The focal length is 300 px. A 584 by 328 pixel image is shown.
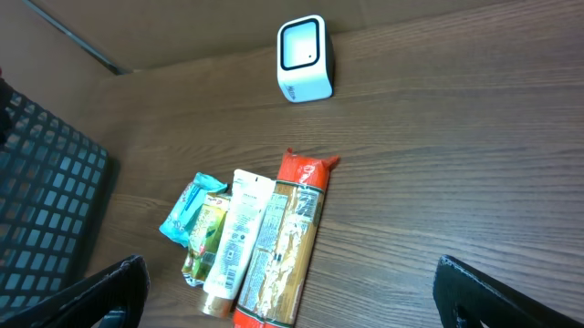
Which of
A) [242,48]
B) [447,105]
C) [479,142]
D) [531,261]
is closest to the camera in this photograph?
[531,261]

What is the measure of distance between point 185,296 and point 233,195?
0.183 meters

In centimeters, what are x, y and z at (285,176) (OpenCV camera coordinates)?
(-0.6, 2.1, 44.0)

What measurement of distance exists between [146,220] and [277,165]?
0.979 feet

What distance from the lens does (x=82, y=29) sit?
84.6cm

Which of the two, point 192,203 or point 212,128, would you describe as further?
point 212,128

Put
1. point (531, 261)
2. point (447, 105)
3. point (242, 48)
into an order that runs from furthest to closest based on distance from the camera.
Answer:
point (242, 48)
point (447, 105)
point (531, 261)

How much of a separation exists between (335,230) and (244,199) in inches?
5.70

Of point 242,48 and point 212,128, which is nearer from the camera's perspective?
point 212,128

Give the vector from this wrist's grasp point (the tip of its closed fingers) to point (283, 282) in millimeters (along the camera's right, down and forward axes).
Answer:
(-8, 121, 287)

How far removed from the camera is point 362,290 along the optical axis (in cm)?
36.7

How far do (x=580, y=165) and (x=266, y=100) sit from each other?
0.471 metres

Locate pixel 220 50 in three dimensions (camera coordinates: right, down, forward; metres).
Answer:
(-0.173, -0.282, 0.742)

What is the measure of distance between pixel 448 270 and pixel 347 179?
357mm

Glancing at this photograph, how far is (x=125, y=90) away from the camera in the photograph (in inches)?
34.19

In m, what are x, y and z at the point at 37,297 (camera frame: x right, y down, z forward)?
(-0.440, 0.237, 0.513)

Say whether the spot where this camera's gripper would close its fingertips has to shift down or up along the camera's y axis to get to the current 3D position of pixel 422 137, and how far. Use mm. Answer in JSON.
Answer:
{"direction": "up", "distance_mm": 71}

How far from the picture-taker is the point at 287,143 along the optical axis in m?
0.519

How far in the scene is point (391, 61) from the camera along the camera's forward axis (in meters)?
0.501

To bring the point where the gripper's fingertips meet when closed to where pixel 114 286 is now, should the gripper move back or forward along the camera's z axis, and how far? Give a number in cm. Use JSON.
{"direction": "back", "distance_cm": 1.7}

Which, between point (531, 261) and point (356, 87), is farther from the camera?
point (356, 87)

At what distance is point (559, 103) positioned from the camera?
0.364 metres

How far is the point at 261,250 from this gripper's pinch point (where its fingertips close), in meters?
0.330

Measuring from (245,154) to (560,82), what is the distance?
470 millimetres

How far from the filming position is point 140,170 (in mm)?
666

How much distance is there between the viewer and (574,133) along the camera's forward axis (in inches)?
13.53

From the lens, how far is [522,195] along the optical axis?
0.338 m
